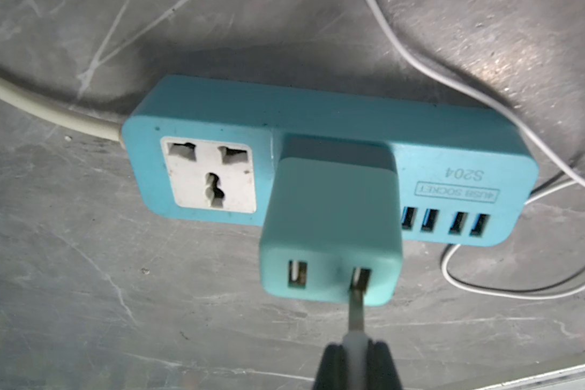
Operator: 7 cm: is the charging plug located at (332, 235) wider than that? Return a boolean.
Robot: False
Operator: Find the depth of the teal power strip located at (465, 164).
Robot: About 136 mm
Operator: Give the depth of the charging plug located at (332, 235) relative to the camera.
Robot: About 100 mm
